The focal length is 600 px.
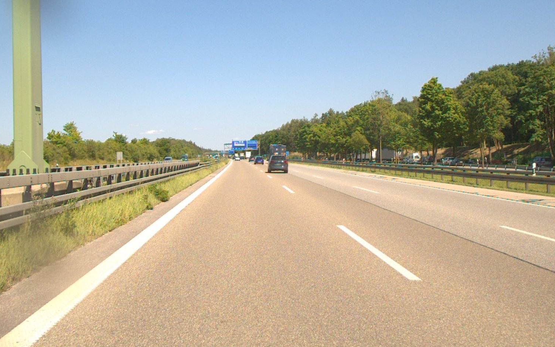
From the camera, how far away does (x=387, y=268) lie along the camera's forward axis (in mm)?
8100

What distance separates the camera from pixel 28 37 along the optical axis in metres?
12.6

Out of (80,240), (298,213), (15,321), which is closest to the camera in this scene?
(15,321)

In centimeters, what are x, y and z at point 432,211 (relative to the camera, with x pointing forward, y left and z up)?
(1651, -424, -98)

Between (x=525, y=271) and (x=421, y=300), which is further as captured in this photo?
(x=525, y=271)

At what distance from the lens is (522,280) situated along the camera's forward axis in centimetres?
741

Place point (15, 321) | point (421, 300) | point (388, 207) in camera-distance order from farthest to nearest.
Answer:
point (388, 207) > point (421, 300) > point (15, 321)

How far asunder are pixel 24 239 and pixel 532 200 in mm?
17790

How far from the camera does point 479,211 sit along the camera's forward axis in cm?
1651

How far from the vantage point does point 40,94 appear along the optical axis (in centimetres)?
1310

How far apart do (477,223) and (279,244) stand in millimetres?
5689

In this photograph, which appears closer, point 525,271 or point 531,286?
point 531,286

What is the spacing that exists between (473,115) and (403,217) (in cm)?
4254

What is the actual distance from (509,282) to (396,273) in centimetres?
134

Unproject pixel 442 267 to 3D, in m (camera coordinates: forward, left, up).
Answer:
(8.26, -2.24, -1.22)

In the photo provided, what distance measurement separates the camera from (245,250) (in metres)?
9.38

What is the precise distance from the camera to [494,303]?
6.24 metres

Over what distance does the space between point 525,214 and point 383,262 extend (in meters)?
8.72

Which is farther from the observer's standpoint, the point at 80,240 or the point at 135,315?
the point at 80,240

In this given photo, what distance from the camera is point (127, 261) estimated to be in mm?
8302

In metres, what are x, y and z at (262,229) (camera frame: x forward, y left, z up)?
(12.25, 0.31, -1.08)

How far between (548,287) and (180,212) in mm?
10340

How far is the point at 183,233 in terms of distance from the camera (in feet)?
37.3
